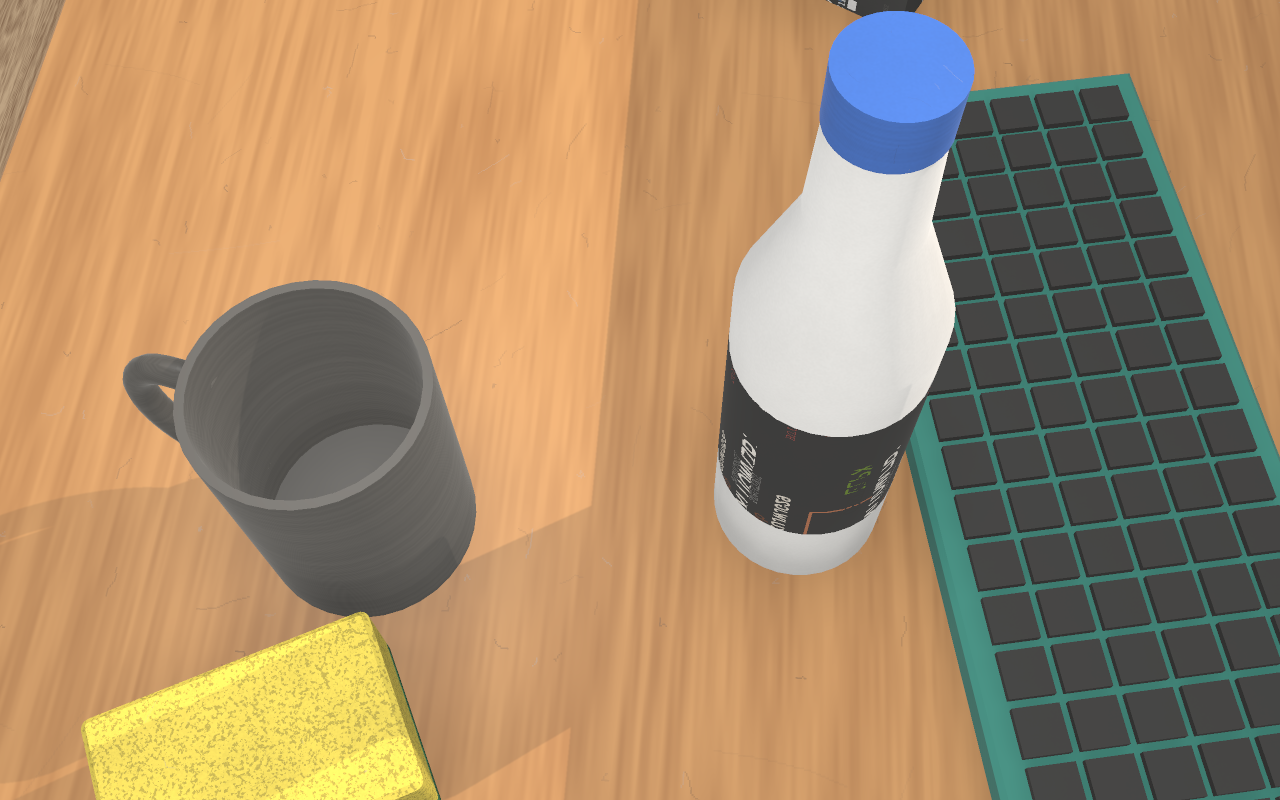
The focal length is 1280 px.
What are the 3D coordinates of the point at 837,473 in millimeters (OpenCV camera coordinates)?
(58, 22, 377)

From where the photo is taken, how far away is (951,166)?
0.517 metres

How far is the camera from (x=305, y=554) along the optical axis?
0.396 m

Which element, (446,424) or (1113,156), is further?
(1113,156)

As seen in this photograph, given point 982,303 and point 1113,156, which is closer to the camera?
point 982,303

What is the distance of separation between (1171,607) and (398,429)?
280 mm

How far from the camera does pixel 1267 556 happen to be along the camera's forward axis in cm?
44.3

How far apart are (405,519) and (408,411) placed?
0.076m

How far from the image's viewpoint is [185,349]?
1.649 feet

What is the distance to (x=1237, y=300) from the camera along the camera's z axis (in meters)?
0.506

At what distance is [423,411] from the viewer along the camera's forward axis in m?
0.376

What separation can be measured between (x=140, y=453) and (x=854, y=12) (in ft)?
1.168

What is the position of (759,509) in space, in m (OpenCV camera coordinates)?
(0.039, 0.036, 0.417)

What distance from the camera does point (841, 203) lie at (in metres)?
0.288

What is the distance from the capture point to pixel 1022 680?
422 mm

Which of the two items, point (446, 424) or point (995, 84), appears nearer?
point (446, 424)

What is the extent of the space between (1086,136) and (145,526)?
397 mm
